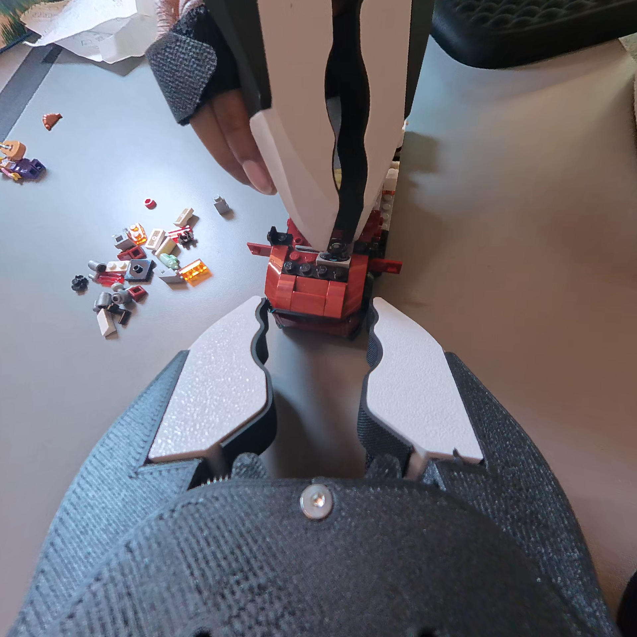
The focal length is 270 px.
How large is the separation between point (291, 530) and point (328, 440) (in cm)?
9.2

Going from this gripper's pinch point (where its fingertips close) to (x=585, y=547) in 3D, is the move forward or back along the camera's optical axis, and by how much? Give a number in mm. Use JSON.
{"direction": "back", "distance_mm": 97}

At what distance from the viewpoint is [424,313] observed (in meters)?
0.154

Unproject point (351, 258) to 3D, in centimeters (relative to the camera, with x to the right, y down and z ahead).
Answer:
(1.6, -2.9, 12.8)

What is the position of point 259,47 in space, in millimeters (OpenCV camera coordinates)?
(-17, -78, 77)

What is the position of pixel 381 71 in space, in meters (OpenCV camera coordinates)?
(0.024, -0.094, 0.102)

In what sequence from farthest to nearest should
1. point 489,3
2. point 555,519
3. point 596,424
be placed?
point 489,3 > point 596,424 > point 555,519

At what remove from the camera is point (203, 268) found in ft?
0.587

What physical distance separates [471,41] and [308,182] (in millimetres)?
253

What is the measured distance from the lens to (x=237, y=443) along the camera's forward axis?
0.216 ft

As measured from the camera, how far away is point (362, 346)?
0.150 m

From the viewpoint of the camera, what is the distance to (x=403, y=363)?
8.7 cm

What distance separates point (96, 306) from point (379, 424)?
7.67 inches

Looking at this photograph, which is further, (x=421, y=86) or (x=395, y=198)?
(x=421, y=86)

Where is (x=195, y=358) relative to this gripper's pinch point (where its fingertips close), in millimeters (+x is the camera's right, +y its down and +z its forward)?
(-40, 22, -56)

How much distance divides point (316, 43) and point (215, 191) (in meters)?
0.147

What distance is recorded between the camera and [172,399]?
7.4 centimetres

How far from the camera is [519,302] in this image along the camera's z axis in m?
0.150

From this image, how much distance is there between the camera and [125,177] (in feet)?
0.738

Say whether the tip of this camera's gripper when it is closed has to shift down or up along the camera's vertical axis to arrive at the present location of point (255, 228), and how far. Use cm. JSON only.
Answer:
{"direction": "up", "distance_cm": 5.6}

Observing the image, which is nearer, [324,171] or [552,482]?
[552,482]

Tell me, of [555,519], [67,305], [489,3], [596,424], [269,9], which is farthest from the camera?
[489,3]

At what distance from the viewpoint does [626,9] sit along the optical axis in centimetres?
20.9

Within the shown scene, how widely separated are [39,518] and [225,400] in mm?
151

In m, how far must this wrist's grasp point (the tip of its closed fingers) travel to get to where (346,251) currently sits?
0.032

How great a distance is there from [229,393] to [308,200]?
7.7cm

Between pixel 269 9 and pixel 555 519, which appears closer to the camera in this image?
pixel 555 519
